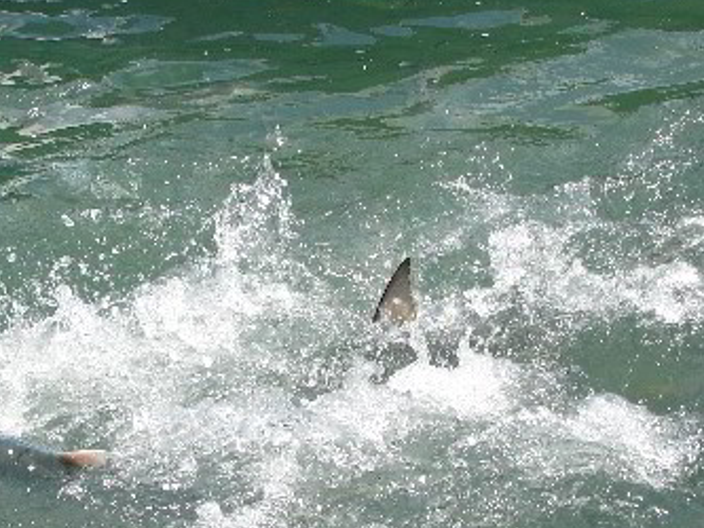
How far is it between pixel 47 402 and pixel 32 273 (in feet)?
3.17

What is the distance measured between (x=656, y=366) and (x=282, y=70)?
3.33 metres

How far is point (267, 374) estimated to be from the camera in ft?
19.3

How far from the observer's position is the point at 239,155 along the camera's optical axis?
24.7ft

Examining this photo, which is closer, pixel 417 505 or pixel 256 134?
pixel 417 505

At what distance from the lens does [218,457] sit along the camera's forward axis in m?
5.37

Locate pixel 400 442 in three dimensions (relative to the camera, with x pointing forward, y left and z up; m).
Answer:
(5.41, -0.16, -0.58)

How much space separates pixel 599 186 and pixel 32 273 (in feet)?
7.84

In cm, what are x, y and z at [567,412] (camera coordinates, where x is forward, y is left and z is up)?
(548, -71, -49)

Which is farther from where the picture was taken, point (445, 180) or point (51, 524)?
point (445, 180)

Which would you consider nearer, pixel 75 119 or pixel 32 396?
pixel 32 396

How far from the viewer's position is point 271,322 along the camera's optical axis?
622 centimetres

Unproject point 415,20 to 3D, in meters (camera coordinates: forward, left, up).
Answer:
(9.07, -0.34, 1.32)

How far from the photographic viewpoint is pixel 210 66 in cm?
856

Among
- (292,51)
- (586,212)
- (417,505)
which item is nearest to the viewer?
(417,505)

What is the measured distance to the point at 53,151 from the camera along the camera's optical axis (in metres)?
7.67

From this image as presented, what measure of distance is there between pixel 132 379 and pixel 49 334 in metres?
0.49

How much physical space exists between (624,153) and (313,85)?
1707mm

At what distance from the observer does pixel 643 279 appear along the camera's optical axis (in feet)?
20.6

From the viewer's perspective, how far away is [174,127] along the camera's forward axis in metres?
7.84

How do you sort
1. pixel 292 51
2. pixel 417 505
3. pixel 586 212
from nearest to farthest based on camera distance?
pixel 417 505 < pixel 586 212 < pixel 292 51

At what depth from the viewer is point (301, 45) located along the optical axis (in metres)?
8.78

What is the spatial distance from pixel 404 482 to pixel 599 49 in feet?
12.8
